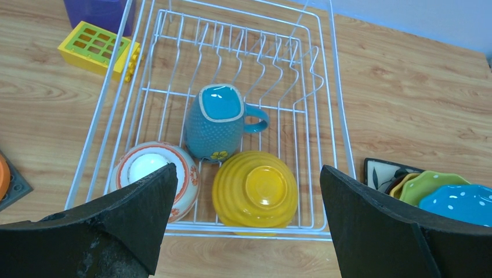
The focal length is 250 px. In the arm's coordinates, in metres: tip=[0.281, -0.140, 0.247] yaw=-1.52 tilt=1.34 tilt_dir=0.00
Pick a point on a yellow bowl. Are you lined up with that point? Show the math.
Yellow bowl: at (255, 194)
Spot straight below the gripper: (209, 221)
Gap right in the image: about 0.047 m
Gap up in the image: about 0.026 m
Image right, in the arm's axes = (cos(yaw), sin(yaw)) = (cos(-1.52), sin(-1.52)) = (0.051, -0.999)
Image up, in the arm's axes = (-sin(yaw), cos(yaw)) = (0.999, 0.051)
Move = gap right * image right + gap up * image up = 0.047 * (0.051, -0.999) + 0.026 * (0.999, 0.051) = (0.028, -0.046) m
Target = tip + move = (0.281, -0.140) + (0.028, -0.046) = (0.309, -0.186) m
Length of the move = sqrt(0.028^2 + (-0.046)^2) = 0.054 m
Lined up (within 0.02 m)? 0.054 >= 0.02, so no
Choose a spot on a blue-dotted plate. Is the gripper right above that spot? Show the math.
Blue-dotted plate: at (458, 202)
Spot straight below the gripper: (209, 221)
Gap right in the image: about 0.372 m
Gap up in the image: about 0.034 m
Image right, in the arm's axes = (cos(yaw), sin(yaw)) = (cos(-1.52), sin(-1.52)) = (0.051, -0.999)
Image up, in the arm's axes = (-sin(yaw), cos(yaw)) = (0.999, 0.051)
Move = gap right * image right + gap up * image up = 0.372 * (0.051, -0.999) + 0.034 * (0.999, 0.051) = (0.053, -0.370) m
Target = tip + move = (0.281, -0.140) + (0.053, -0.370) = (0.334, -0.510) m
Length of the move = sqrt(0.053^2 + (-0.370)^2) = 0.374 m
Lined up (within 0.02 m)? 0.374 >= 0.02, so no
